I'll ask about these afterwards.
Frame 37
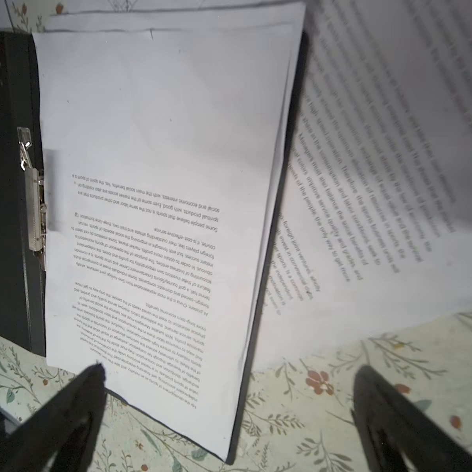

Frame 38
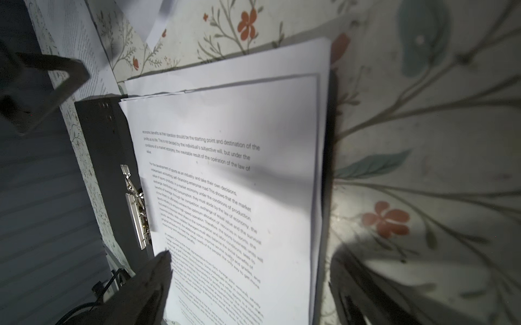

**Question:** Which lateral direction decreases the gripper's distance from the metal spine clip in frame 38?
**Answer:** left

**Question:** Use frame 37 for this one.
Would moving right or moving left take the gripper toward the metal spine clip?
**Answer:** left

